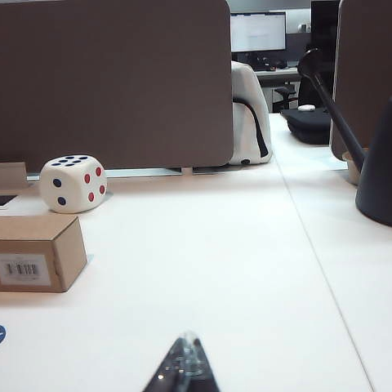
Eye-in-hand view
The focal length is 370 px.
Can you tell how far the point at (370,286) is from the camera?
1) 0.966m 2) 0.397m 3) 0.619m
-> 2
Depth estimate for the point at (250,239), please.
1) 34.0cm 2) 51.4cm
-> 2
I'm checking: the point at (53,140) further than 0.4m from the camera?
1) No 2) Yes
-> 2
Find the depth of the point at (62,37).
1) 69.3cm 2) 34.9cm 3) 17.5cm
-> 1
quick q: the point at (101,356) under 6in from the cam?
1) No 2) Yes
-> 1
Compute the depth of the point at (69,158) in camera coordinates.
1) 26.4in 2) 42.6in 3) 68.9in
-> 1
